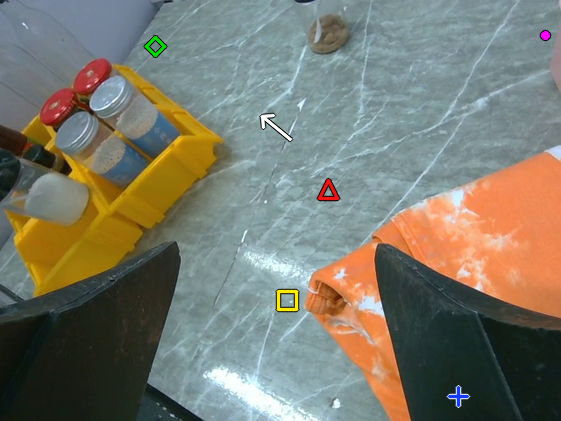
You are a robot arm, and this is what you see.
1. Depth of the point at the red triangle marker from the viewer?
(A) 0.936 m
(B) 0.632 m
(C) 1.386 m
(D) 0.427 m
(D)
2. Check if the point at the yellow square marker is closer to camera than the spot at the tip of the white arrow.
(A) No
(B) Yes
(B)
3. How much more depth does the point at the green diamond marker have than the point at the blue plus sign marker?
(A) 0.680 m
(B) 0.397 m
(A)
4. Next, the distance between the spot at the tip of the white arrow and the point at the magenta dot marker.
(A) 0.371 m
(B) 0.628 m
(A)
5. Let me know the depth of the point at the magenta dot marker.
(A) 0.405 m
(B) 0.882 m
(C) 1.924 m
(A)
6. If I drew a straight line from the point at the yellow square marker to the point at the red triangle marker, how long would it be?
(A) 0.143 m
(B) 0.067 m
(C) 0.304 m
(A)
